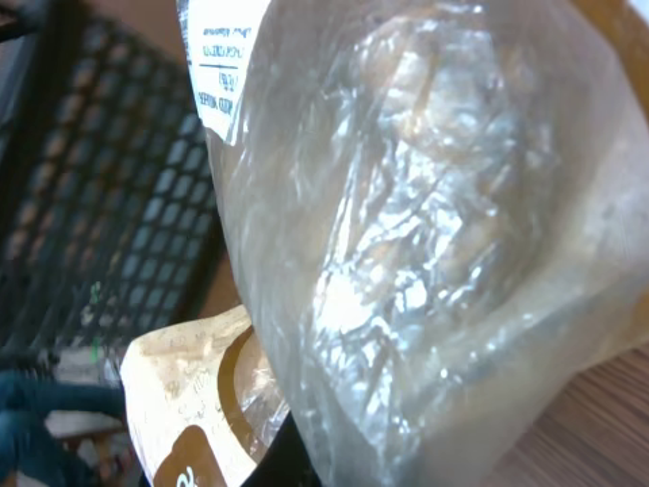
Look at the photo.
**Question:** Which of the spot at column 630, row 422 or the spot at column 85, row 253 is the shorter distance from the camera?
a. the spot at column 85, row 253 b. the spot at column 630, row 422
**Answer:** b

**Question:** The spot at column 114, row 317 is how far from the camera?
a. 21.7 in b. 9.4 in c. 14.3 in d. 6.2 in
**Answer:** a

**Question:** What's the depth to the spot at column 81, row 236?
a. 38.6 in b. 19.2 in
**Answer:** b

